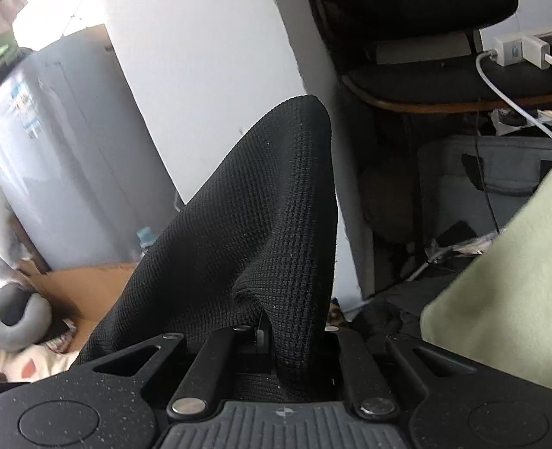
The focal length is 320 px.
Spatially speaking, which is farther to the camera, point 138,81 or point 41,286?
point 41,286

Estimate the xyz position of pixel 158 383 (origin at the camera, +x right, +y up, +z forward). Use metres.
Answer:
(-0.027, -0.036, 0.064)

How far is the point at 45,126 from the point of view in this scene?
586 millimetres

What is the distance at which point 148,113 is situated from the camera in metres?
0.424

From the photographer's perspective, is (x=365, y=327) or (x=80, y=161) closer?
(x=365, y=327)

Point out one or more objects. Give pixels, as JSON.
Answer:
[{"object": "green cloth", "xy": [549, 290]}]

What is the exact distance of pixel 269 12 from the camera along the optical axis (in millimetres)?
319

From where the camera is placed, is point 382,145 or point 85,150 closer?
point 85,150

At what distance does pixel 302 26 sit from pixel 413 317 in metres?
0.459

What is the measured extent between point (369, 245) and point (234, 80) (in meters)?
0.465

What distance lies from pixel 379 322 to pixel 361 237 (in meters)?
0.191

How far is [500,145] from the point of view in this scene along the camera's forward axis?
0.467 meters

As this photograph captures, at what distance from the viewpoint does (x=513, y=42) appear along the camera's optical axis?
1.251 feet

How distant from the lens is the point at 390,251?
2.445 ft

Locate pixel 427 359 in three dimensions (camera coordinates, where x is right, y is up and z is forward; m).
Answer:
(0.040, -0.035, 0.073)

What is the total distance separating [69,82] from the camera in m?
0.614

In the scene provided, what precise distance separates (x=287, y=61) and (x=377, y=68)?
0.336 m

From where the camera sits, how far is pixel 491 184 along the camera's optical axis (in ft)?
1.597
